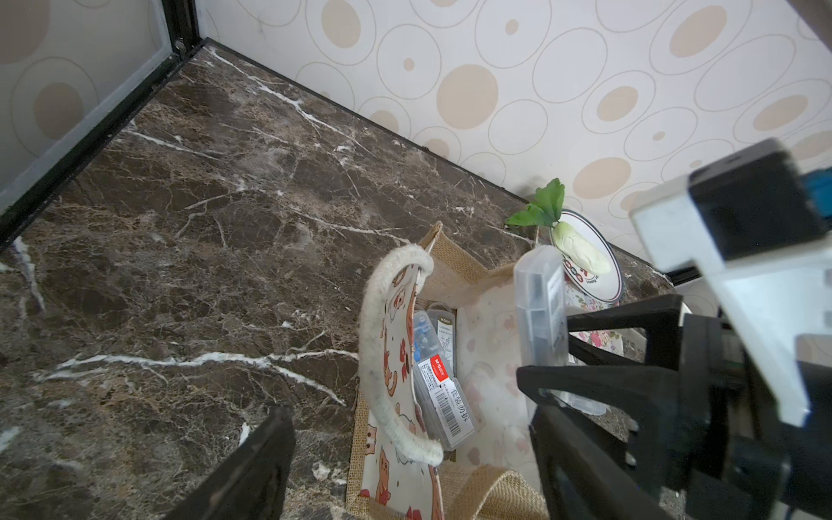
Question: Please say if the cases at (438, 383) is on the left or right of the tool. Reply in plain English.
Answer: To reach the cases at (438, 383), the hand has to go right.

Question: How much more forward travel do the fingers need to be level with the cases at (438, 383)? Reply in plain English.
Answer: In the gripper's forward direction, the gap from the tips to the cases at (438, 383) measures 5.8 inches.

